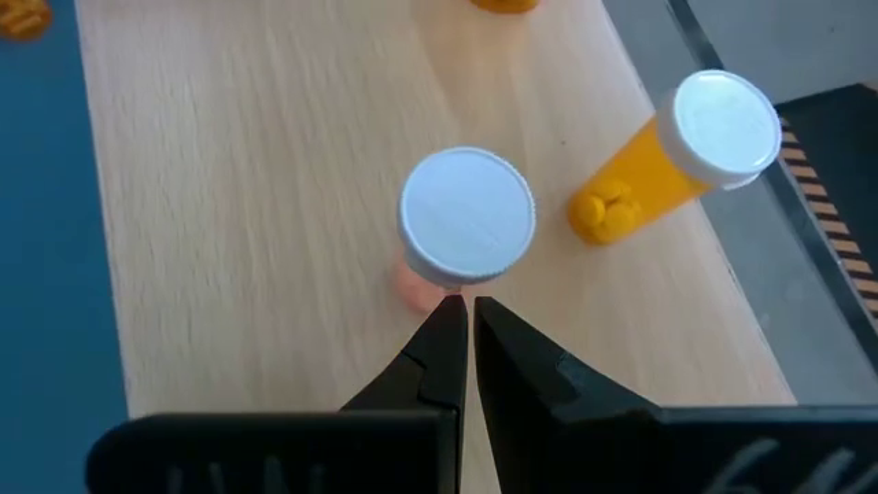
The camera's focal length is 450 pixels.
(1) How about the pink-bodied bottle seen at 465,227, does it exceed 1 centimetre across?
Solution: yes
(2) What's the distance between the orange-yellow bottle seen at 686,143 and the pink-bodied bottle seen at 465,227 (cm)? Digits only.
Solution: 5.5
